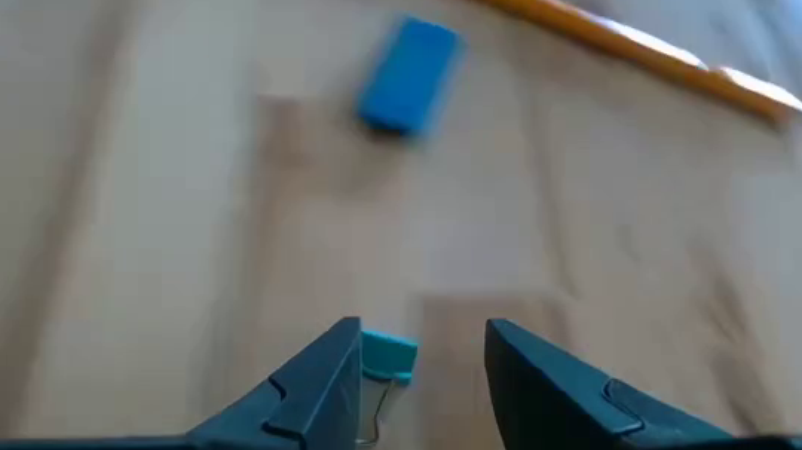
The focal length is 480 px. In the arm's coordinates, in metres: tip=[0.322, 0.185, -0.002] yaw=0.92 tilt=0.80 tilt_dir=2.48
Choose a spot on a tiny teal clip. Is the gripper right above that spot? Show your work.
Tiny teal clip: pixel (388, 355)
Spot straight below the gripper: (429, 341)
Gap right in the picture ≈ -0.010 m
Gap up in the picture ≈ -0.004 m
Picture right, in the arm's axes = (cos(yaw), sin(yaw)) = (cos(0.92), sin(0.92)) = (0.606, 0.796)
Picture up, in the arm's axes = (-sin(yaw), cos(yaw)) = (-0.796, 0.606)
Move = gap right × picture right + gap up × picture up = -0.010 × (0.606, 0.796) + (-0.004) × (-0.796, 0.606) = (-0.003, -0.010) m
New position = tip + move = (0.322, 0.185) + (-0.003, -0.010) = (0.319, 0.175) m
Length of the move = √((-0.003)² + (-0.010)²) = 0.010 m
Lined up (within 0.02 m)? 0.010 < 0.02, so yes
